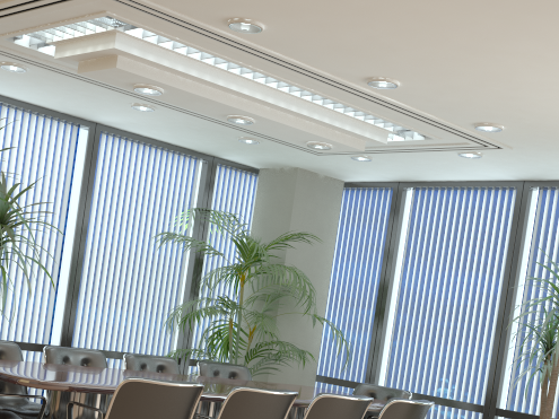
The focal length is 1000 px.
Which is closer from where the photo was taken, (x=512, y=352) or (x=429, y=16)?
(x=429, y=16)

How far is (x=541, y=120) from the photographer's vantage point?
7.67 m

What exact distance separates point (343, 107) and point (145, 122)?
7.90 ft

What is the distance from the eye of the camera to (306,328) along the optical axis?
11369mm

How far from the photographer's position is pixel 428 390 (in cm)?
1065

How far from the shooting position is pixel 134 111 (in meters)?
9.21

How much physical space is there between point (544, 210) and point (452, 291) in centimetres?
128

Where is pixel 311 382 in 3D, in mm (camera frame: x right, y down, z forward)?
(373, 1989, 11448)

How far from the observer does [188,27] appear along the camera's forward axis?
6.32 metres

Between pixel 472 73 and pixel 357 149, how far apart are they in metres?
2.15

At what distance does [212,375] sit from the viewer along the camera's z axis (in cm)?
928

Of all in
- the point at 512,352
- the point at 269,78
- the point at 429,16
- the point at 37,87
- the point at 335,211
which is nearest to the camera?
the point at 429,16

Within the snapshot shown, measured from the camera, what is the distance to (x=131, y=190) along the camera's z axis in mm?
10539

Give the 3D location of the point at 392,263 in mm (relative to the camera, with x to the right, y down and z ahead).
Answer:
(1236, 606, 11157)

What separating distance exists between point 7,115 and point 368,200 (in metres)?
4.34

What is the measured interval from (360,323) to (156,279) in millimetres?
2433

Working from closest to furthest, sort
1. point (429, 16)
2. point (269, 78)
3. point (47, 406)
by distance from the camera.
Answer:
point (429, 16) → point (47, 406) → point (269, 78)

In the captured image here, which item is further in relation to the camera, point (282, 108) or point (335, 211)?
point (335, 211)

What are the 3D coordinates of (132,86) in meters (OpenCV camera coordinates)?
(-1.07, -0.89, 7.34)

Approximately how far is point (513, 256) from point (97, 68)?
16.4 feet

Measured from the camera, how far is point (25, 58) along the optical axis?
7618 mm

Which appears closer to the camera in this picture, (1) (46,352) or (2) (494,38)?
(2) (494,38)

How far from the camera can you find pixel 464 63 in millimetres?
6449
